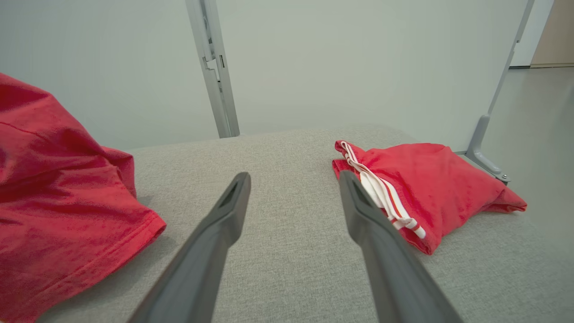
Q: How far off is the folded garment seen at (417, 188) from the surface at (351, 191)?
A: approximately 19.2 centimeters
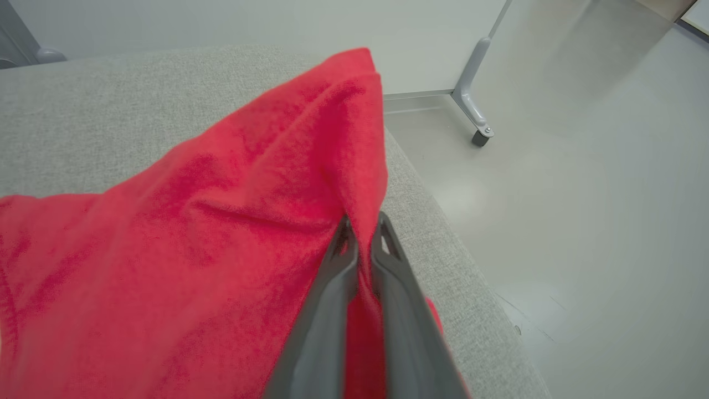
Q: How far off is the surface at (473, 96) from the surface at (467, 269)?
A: approximately 90.9 centimeters
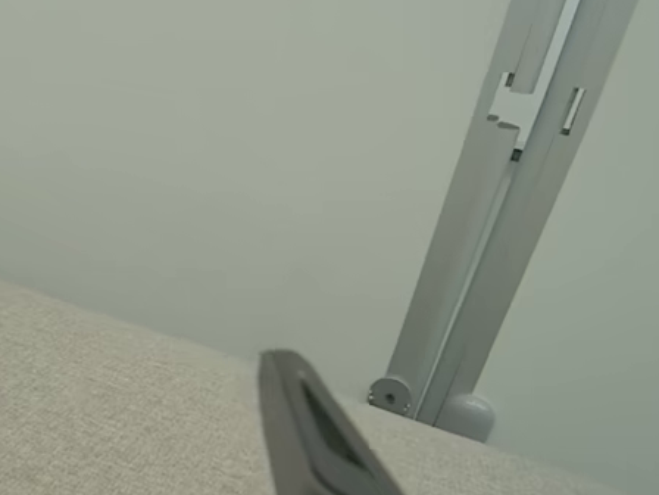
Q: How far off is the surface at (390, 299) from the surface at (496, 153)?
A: approximately 14.2 centimeters
